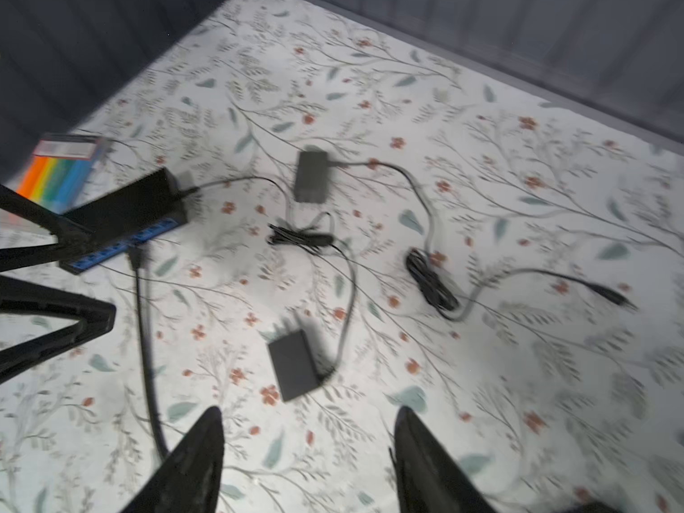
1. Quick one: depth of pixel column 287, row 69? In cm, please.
around 42.2 centimeters
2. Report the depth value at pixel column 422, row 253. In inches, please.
around 12.5 inches
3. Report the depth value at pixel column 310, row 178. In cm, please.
around 32.4 centimeters
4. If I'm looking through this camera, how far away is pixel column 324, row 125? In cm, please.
around 38.3 centimeters
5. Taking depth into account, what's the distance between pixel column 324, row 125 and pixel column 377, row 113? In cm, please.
around 6.9 centimeters
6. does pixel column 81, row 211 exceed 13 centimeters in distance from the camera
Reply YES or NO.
YES
